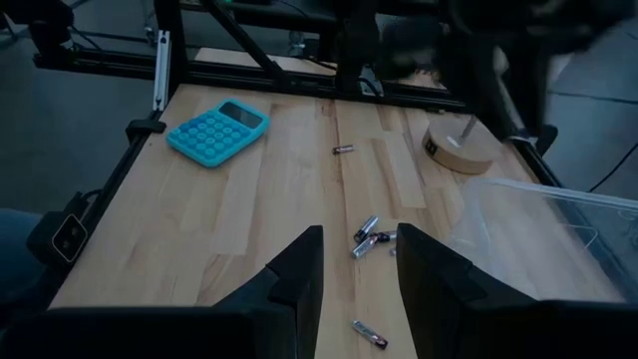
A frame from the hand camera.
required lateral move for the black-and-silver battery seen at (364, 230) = Right
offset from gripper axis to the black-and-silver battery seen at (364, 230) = Right 4.7 centimetres and down 17.2 centimetres
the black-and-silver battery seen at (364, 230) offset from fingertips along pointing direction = 31.2 centimetres
